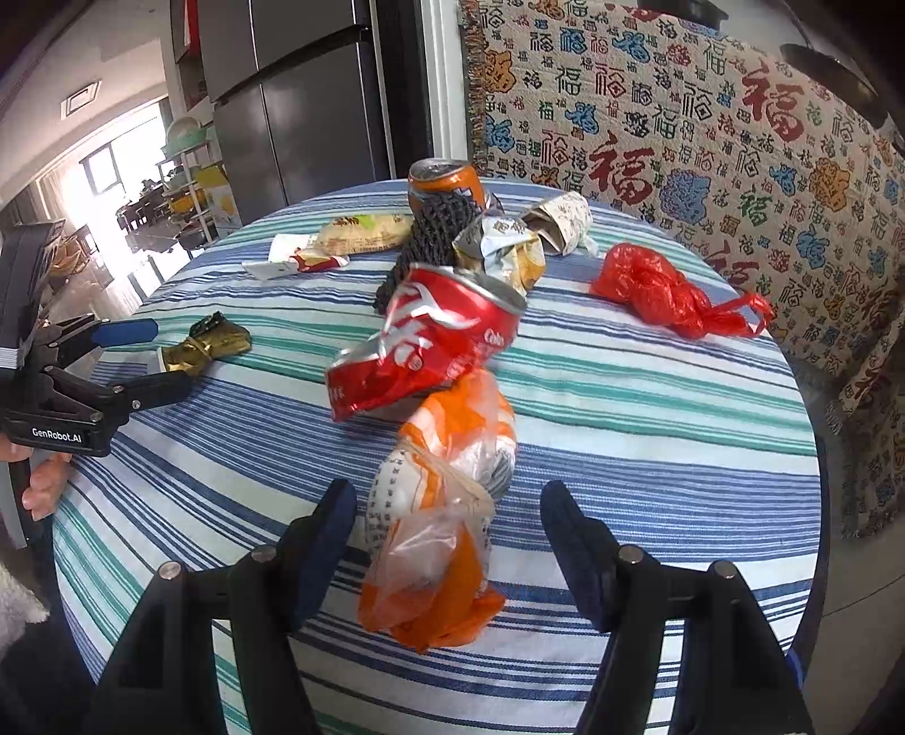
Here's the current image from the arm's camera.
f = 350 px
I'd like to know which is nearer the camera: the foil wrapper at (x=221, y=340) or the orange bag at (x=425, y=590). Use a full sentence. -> Looking at the foil wrapper at (x=221, y=340) and the orange bag at (x=425, y=590), the camera sits closer to the orange bag.
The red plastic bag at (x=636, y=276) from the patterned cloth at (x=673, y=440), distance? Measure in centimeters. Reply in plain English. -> Straight-line distance, the red plastic bag at (x=636, y=276) to the patterned cloth at (x=673, y=440): 12 centimeters.
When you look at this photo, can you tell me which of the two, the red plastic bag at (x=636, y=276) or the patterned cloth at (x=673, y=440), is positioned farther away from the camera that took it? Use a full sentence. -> As for the red plastic bag at (x=636, y=276) and the patterned cloth at (x=673, y=440), the farther away is the red plastic bag.
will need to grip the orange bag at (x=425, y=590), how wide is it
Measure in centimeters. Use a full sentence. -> From the image, the width of the orange bag at (x=425, y=590) is estimated at 4 centimeters.
